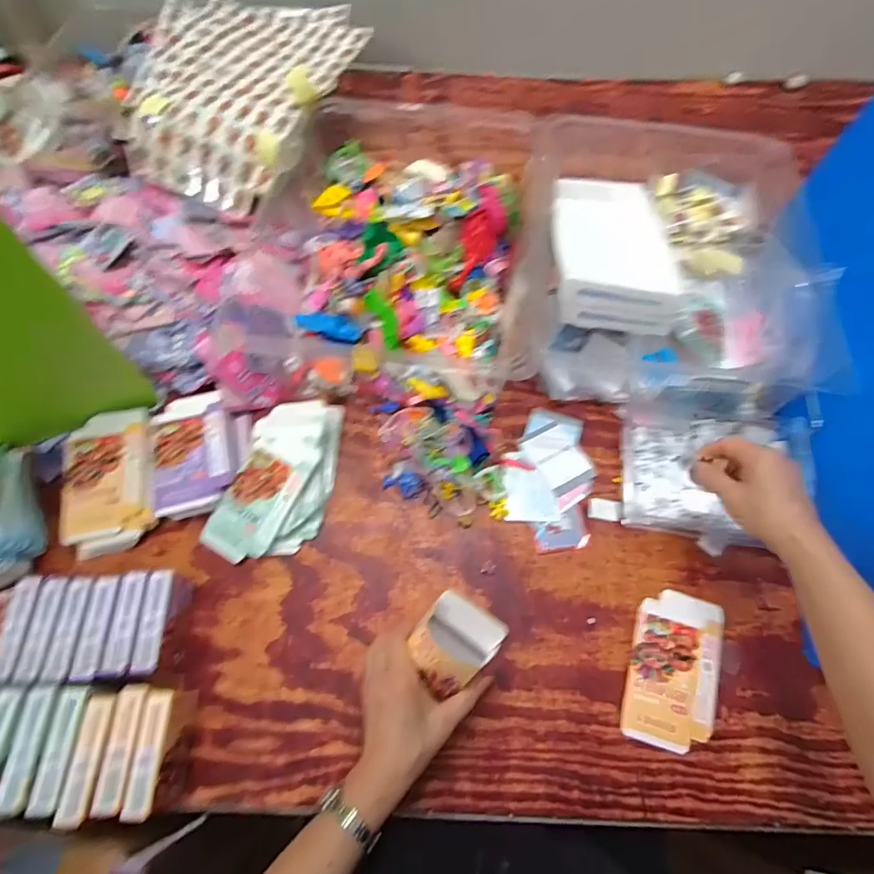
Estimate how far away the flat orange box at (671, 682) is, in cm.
53.1
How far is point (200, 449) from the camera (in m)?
0.613
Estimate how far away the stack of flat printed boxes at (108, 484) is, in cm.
60.5
